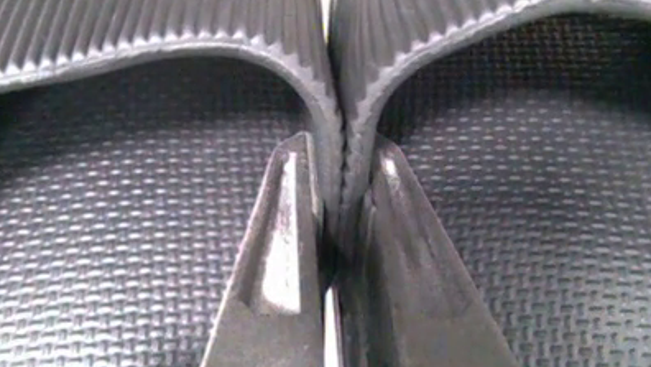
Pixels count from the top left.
**Question:** Let me know the depth of the surface at (477, 97). Round it.
**Answer:** 15 cm

**Question:** How far is the surface at (485, 101) to the surface at (194, 162)? Round it.
**Answer:** 8 cm

**Question:** Distance of the surface at (485, 101) from the lens? Round it.
**Answer:** 15 cm

**Question:** From the camera, how far is the surface at (203, 148)? Round it.
**Answer:** 14 cm

**Question:** What distance separates the surface at (212, 117) from the camera? Round it.
**Answer:** 14 cm

**Question:** What's the distance from my viewpoint to the surface at (189, 145)? Round it.
**Answer:** 14 cm

**Question:** Depth of the surface at (194, 162) from the viewer? Round it.
**Answer:** 14 cm

